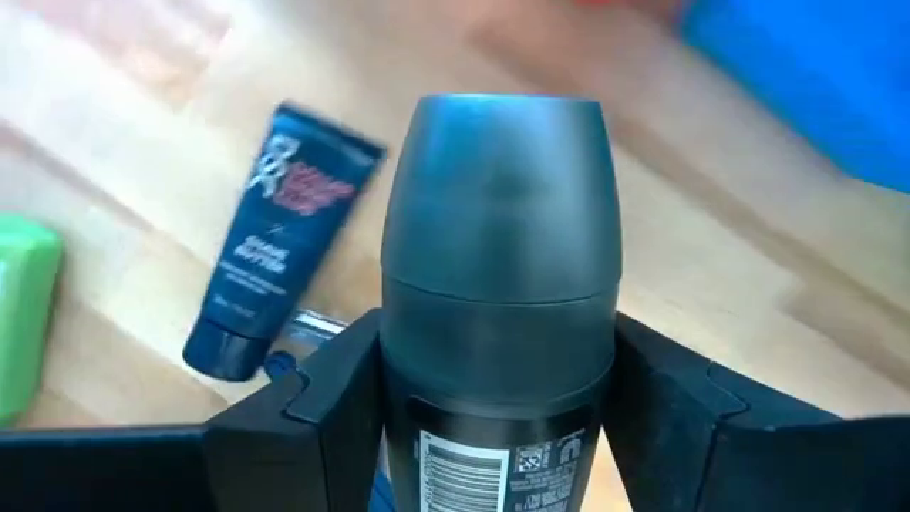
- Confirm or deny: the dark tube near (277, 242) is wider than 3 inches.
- no
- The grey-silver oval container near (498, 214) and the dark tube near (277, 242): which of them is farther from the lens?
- the dark tube
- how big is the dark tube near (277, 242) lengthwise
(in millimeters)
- 104 millimeters
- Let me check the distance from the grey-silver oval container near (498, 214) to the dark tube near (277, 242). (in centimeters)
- 12.3 centimeters
